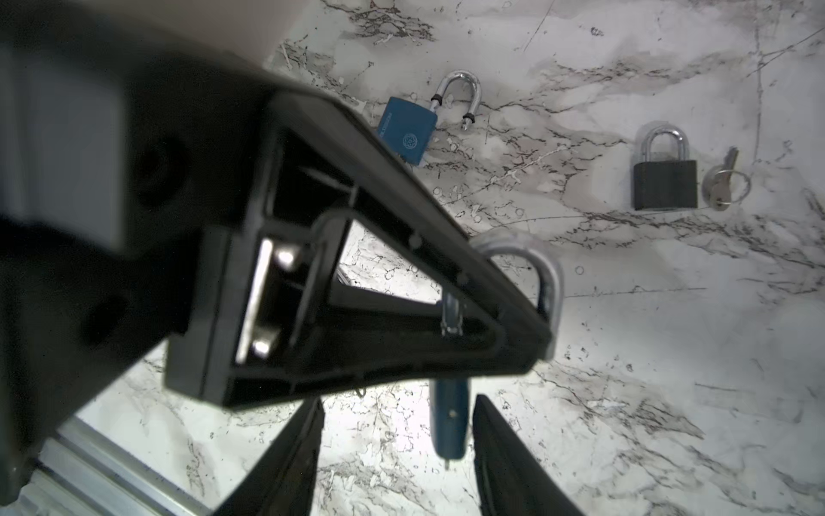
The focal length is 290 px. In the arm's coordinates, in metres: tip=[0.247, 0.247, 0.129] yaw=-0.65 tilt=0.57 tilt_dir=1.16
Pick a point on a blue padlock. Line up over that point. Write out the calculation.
Blue padlock: pixel (448, 425)
Where the gripper would land: (421, 336)
Error right in the picture ≈ 0.016 m
Error up in the picture ≈ -0.001 m
Picture right, in the arm's axes = (cos(yaw), sin(yaw)) = (cos(-0.65), sin(-0.65)) = (0.796, -0.605)
Picture up, in the arm's axes = (-sin(yaw), cos(yaw)) = (0.605, 0.796)
Move = error right · picture right + error up · picture up = 0.016 · (0.796, -0.605) + (-0.001) · (0.605, 0.796) = (0.012, -0.010) m
Target = tip + move = (0.247, 0.247) + (0.012, -0.010) = (0.259, 0.237) m
Distance to move = √(0.012² + (-0.010)²) = 0.016 m
Lined up before the move (within 0.02 m)? 0.016 < 0.02, so yes
